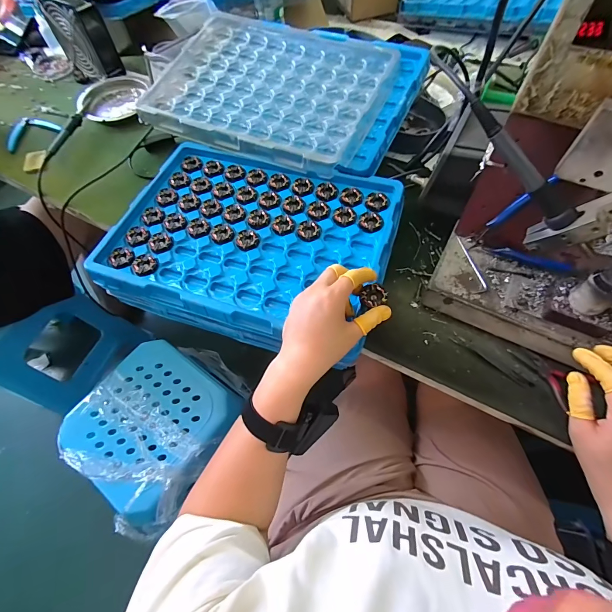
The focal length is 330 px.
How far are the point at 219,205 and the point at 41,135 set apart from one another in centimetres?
52.2

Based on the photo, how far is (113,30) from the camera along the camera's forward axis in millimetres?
833

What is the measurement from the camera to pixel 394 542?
0.258 metres

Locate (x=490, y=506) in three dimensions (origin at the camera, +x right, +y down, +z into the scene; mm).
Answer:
(257, 279, 455)

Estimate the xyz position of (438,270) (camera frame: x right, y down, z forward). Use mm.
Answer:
(172, -46, 424)

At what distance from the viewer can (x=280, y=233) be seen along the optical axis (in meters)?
0.452

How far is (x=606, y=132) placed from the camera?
24.9 centimetres

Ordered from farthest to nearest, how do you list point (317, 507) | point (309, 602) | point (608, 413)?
1. point (317, 507)
2. point (608, 413)
3. point (309, 602)

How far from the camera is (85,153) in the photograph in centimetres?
65.3

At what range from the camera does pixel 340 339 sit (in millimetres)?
333

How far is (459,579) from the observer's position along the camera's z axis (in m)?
0.242

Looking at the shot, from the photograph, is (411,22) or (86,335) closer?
(411,22)

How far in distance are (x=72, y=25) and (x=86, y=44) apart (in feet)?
0.113

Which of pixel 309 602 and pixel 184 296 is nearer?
pixel 309 602

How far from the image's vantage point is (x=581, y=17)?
0.826ft

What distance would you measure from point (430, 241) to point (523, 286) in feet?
0.503

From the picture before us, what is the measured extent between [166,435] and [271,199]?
0.518m

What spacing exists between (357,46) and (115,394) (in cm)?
82.5

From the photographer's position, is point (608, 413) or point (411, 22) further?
point (411, 22)

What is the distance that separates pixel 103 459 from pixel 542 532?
0.749m

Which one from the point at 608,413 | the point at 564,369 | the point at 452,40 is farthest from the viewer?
the point at 452,40

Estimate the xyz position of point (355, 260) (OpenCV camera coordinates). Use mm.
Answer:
(65, -59, 426)

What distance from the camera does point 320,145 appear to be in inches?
19.29
